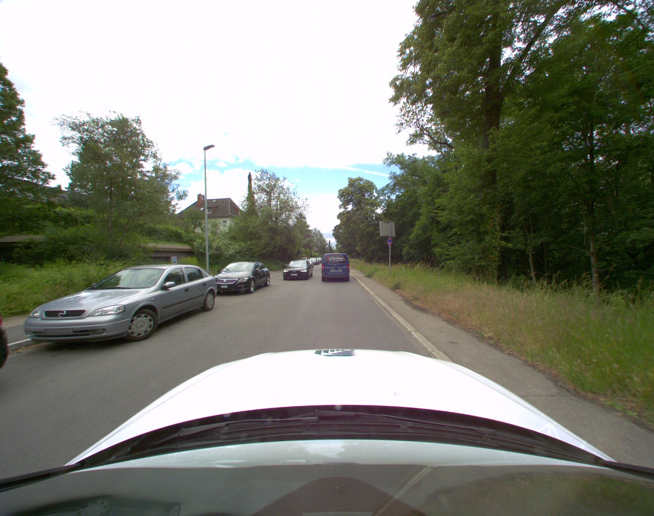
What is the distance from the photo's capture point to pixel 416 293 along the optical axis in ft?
26.8

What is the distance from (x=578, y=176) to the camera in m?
9.91

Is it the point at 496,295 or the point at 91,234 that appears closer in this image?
the point at 496,295

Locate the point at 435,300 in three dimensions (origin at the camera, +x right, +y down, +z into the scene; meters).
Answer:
(2.92, 1.23, 6.89)

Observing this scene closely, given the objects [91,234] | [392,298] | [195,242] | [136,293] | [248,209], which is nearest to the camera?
[136,293]

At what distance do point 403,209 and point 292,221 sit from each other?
16598 millimetres

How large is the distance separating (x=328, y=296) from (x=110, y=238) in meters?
12.6

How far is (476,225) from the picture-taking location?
27.9ft

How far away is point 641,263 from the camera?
1113 centimetres

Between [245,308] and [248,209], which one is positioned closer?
[245,308]

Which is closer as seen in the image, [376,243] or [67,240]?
[67,240]

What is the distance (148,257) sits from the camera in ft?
58.7

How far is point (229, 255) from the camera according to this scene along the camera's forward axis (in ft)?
93.5

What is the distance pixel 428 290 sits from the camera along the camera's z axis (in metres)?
7.78

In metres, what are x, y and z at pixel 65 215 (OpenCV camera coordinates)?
(-18.54, -2.80, 17.03)

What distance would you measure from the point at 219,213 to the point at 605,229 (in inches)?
1855

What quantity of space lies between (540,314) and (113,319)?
704 centimetres

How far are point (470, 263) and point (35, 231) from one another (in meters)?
25.3

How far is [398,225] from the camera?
119 feet

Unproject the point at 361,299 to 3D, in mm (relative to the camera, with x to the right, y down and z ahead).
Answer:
(1102, 1560, 9055)

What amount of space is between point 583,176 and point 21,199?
2708 centimetres

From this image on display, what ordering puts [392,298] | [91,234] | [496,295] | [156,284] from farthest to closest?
[91,234] > [392,298] > [496,295] > [156,284]

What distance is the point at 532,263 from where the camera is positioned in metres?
17.6
